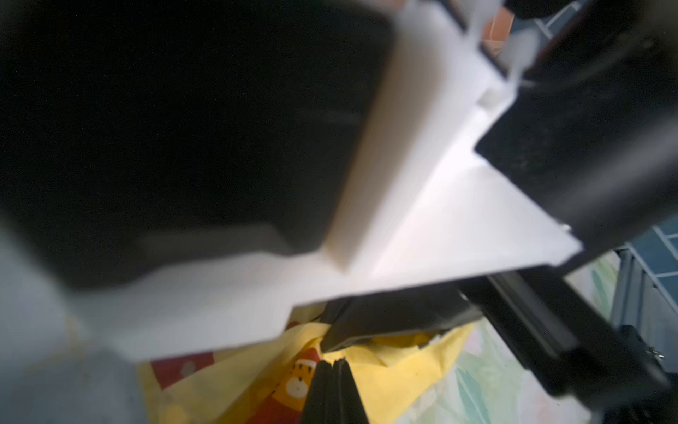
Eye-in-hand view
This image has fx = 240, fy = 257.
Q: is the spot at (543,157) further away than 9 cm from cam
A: No.
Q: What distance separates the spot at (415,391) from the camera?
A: 14.9 cm.
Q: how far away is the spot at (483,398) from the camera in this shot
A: 18.9 cm.
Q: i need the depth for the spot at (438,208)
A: 5.5 cm.
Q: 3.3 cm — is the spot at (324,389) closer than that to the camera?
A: No.
